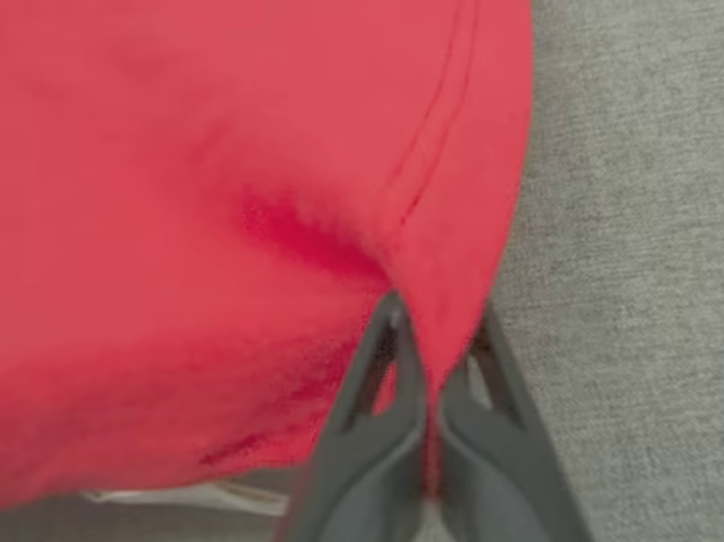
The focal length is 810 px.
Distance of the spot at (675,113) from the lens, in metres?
0.192 metres.

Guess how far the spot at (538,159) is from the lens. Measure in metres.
0.193 metres.

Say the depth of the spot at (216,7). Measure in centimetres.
24.4 centimetres.

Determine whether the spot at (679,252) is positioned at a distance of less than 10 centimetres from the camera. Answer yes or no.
No.

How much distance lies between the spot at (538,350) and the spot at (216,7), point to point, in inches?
5.8 inches.

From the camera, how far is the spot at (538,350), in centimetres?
16.9 centimetres.

